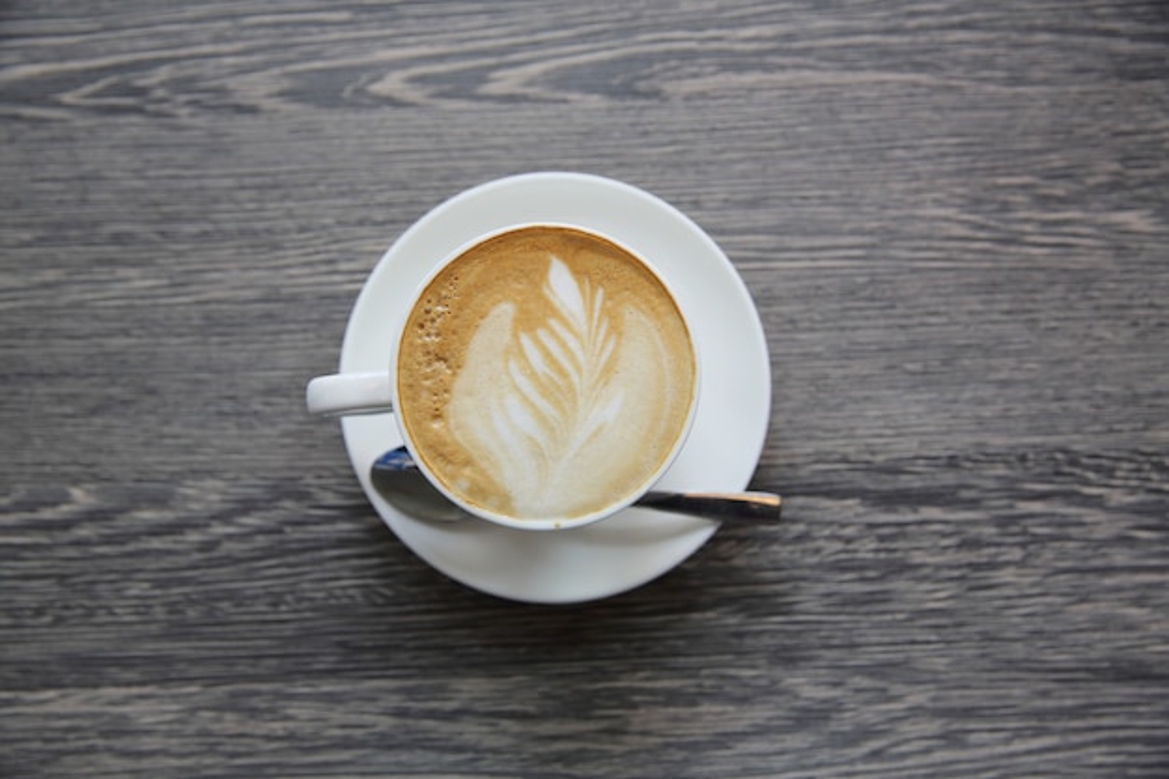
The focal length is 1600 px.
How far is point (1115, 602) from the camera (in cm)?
60.1
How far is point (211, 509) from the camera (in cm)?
60.2
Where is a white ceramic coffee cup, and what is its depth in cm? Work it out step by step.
Position in the image: (385, 398)
Edges: (314, 380), (691, 421)
Apparent span = √((691 - 314)² + (421 - 380)²) = 379 px
Physical span ≈ 12.2 cm
Depth = focal length × physical span / apparent span = 1600 × 12.2 / 379 = 51.5 cm
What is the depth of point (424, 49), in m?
0.612
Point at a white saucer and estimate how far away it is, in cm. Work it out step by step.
Position in the image: (710, 432)
Edges: (572, 174), (583, 600)
Apparent span = √((583 - 572)² + (600 - 174)²) = 426 px
Physical span ≈ 14.8 cm
Depth = focal length × physical span / apparent span = 1600 × 14.8 / 426 = 55.6 cm
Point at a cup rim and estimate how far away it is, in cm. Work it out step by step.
Position in the image: (553, 520)
Edges: (467, 243), (617, 512)
Apparent span = √((617 - 467)² + (512 - 243)²) = 308 px
Physical span ≈ 9.9 cm
Depth = focal length × physical span / apparent span = 1600 × 9.9 / 308 = 51.4 cm
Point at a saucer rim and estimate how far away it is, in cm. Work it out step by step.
Position in the image: (647, 520)
Edges: (549, 602), (564, 172)
Apparent span = √((564 - 549)² + (602 - 172)²) = 430 px
Physical span ≈ 14.9 cm
Depth = focal length × physical span / apparent span = 1600 × 14.9 / 430 = 55.4 cm
